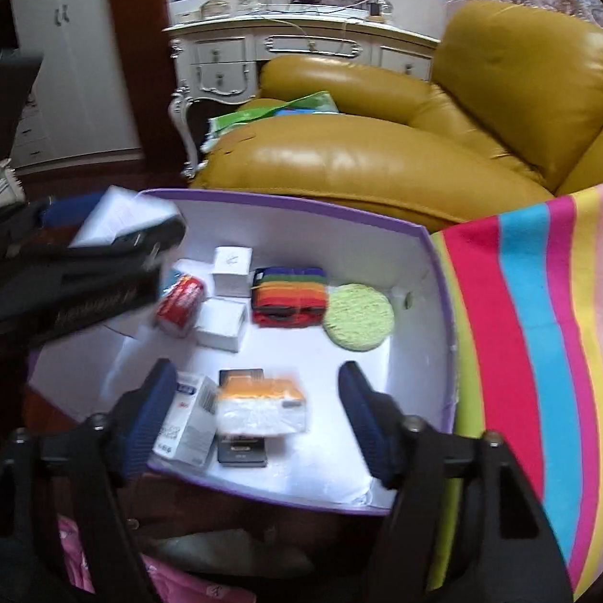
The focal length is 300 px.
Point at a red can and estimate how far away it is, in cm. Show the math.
Location: (180, 306)
Edge pixels: (165, 330), (199, 279)
Span in pixels = √((199 − 165)² + (330 − 279)²) = 61 px
Physical span ≈ 5.4 cm
Depth = focal length × physical span / span in pixels = 300 × 5.4 / 61 = 26.6 cm
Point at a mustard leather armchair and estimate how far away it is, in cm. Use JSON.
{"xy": [484, 145], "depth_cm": 37.2}
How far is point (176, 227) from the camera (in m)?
0.119
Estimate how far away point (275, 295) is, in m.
0.248
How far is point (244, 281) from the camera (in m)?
0.262
